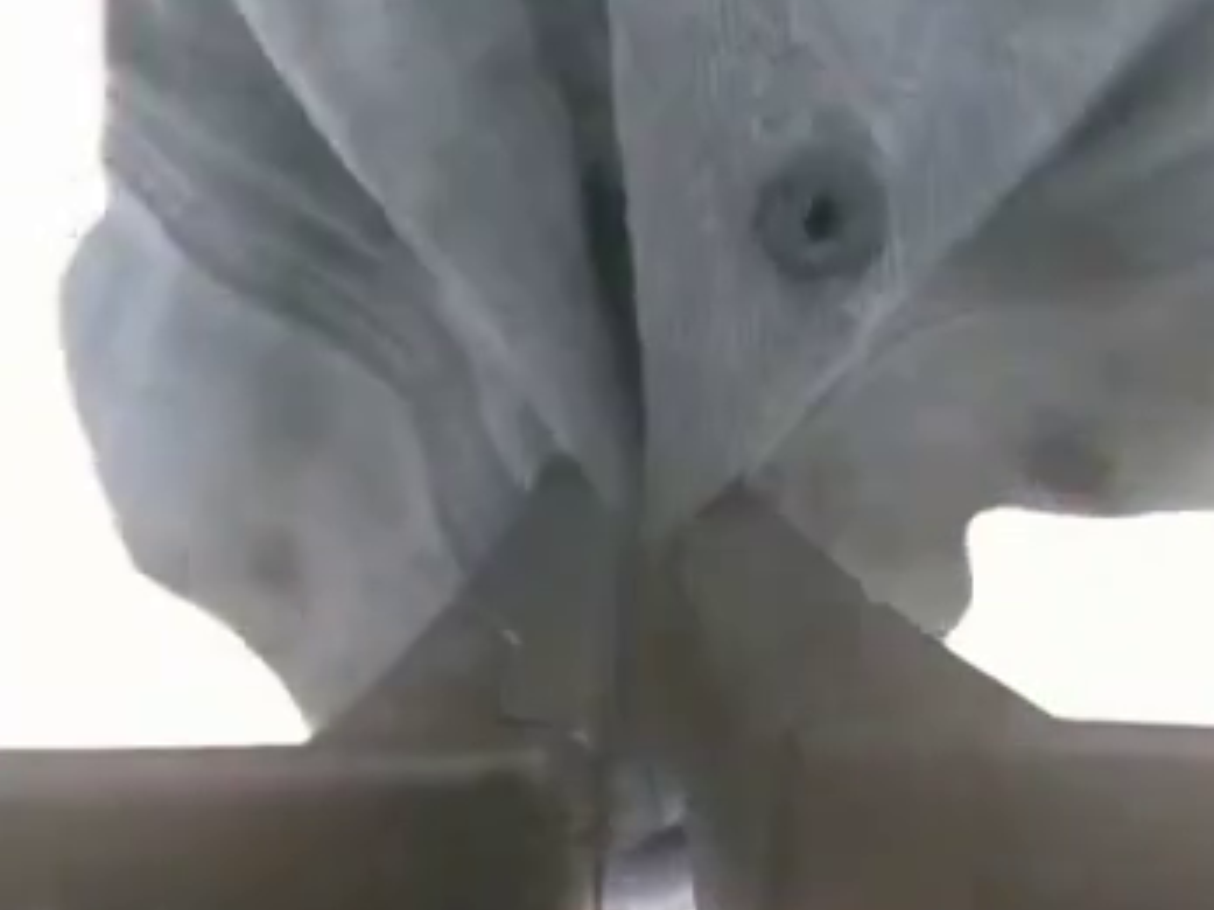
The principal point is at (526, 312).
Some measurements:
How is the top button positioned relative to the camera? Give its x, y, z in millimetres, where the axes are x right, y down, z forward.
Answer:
(28, -9, 103)
